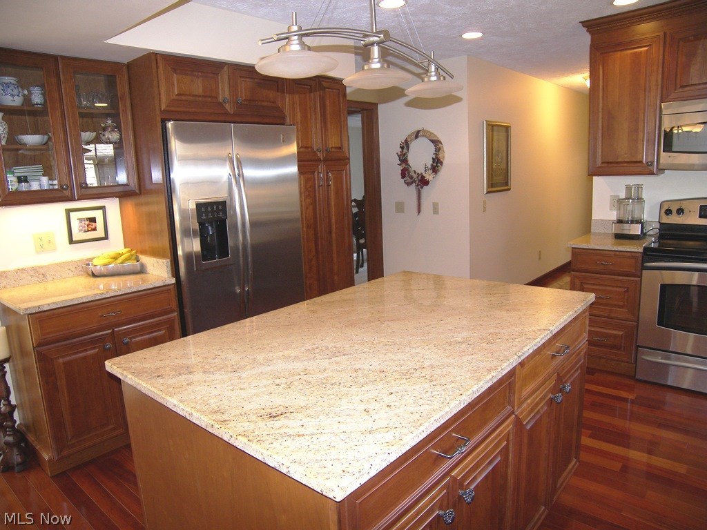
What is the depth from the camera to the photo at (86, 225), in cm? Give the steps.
Edge pixels: (67, 226), (107, 222)
True size across the line of sight ~ 24.6 cm
Apparent size = sqrt((107 - 67)**2 + (226 - 222)**2) = 40 px
Focal length ~ 490 px
Depth = focal length * true size / apparent size = 490 * 24.6 / 40 = 301.4 cm
